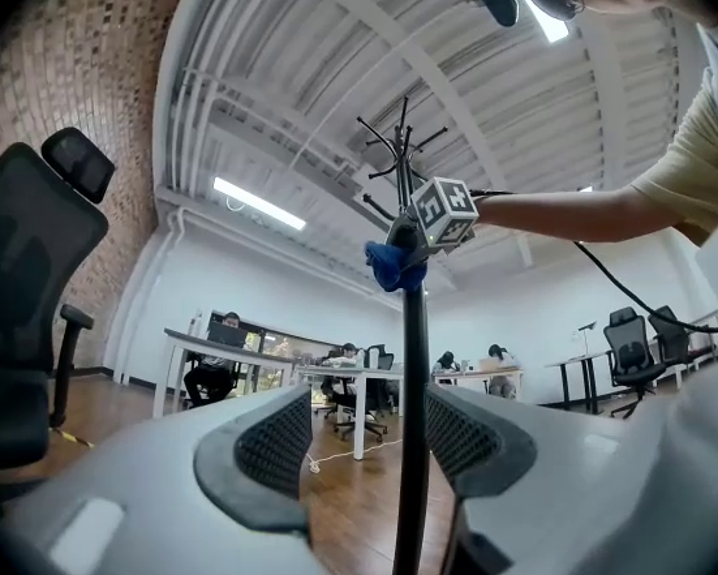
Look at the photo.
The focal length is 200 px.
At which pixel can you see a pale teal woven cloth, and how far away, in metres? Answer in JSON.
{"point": null, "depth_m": null}

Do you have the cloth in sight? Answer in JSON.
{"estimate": true}

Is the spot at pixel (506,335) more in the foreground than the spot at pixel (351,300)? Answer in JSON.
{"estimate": true}

